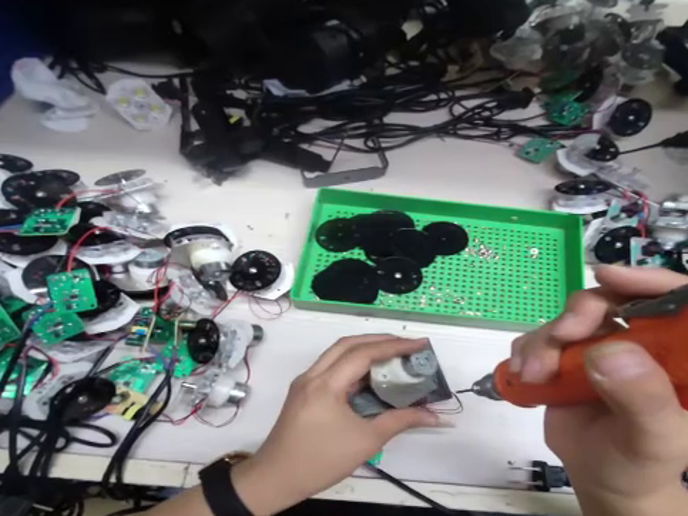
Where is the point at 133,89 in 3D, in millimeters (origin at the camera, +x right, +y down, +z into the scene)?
(-205, -215, 498)

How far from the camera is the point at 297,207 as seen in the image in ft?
1.52

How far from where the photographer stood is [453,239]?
0.43 m

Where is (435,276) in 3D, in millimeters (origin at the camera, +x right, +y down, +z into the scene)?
(84, 23, 412)

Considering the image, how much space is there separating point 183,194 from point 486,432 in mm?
406

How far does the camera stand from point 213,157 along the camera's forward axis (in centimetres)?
46.8

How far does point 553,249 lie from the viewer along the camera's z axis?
1.413 ft

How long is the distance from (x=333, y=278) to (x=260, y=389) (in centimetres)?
13.9

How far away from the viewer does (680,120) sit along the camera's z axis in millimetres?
548

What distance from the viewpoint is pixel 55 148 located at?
1.702 feet

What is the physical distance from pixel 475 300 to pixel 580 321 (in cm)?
23.5

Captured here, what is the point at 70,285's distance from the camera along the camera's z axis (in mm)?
348

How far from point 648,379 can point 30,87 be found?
0.60 meters

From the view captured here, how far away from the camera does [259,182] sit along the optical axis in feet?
1.58

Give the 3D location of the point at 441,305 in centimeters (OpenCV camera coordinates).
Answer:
(8.6, 5.5, 39.5)

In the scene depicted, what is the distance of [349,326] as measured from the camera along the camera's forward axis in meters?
0.39
